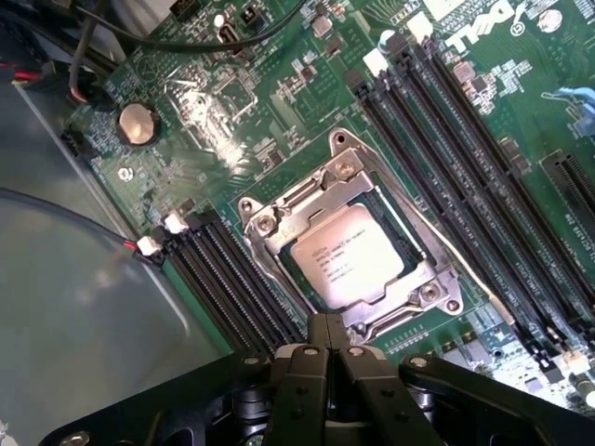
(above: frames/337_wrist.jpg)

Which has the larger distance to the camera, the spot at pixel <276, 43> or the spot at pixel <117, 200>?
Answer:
the spot at pixel <117, 200>
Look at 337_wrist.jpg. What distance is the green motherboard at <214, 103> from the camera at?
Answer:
about 18.0 centimeters
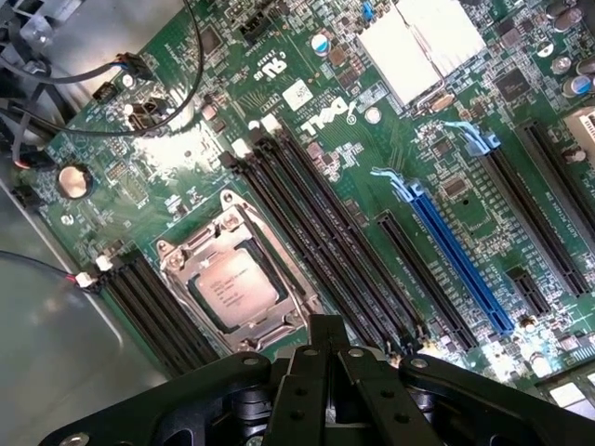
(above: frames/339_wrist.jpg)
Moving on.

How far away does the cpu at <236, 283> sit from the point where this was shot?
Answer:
about 22.1 centimeters
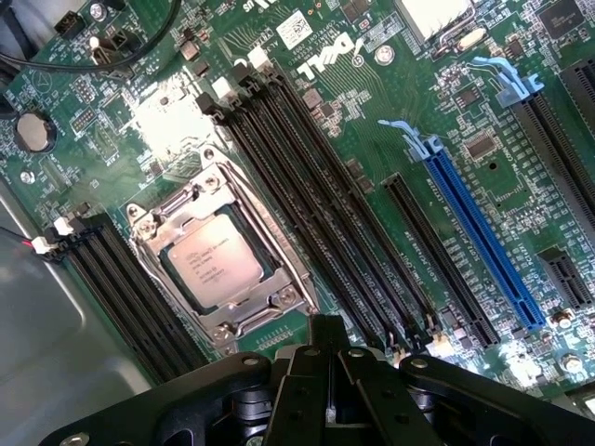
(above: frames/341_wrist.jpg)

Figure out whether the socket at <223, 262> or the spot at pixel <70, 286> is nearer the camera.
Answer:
the socket at <223, 262>
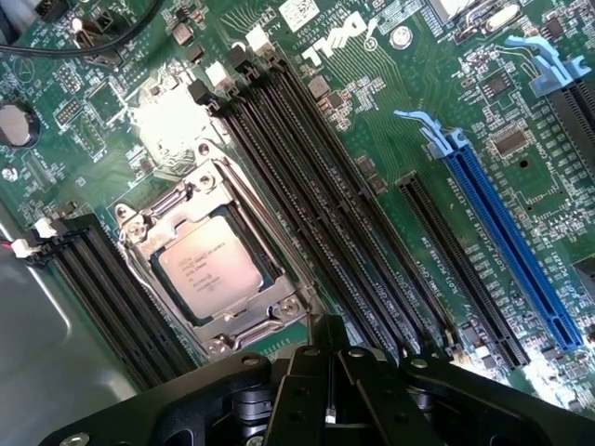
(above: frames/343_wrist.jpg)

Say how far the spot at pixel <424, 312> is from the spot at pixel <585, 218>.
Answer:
about 7.1 centimeters
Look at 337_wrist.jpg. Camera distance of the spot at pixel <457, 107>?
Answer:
about 15.4 centimeters
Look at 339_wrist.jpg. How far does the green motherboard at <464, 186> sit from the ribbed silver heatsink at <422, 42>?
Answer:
about 7.5 centimeters
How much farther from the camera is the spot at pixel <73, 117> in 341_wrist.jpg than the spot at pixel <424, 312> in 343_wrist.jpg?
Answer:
3.9 centimeters
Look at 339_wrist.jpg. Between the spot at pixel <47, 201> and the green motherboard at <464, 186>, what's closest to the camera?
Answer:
the green motherboard at <464, 186>
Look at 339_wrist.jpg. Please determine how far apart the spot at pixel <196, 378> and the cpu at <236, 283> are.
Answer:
about 12.7 centimeters
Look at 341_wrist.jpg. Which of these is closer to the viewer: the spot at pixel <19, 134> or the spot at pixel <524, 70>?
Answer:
the spot at pixel <524, 70>
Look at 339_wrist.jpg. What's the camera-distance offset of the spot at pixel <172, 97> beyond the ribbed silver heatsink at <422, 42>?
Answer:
about 3.8 centimeters
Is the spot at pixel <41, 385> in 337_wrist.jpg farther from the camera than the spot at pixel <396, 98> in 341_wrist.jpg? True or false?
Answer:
false
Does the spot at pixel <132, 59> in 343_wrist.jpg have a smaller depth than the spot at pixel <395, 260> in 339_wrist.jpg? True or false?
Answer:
true
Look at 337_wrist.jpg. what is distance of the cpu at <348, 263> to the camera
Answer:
about 17.3 centimeters
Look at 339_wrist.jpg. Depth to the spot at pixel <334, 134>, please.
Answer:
about 19.9 centimeters
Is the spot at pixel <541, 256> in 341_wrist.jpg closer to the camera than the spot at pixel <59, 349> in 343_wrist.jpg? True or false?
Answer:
true
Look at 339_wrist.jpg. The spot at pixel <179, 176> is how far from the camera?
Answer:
about 22.1 centimeters
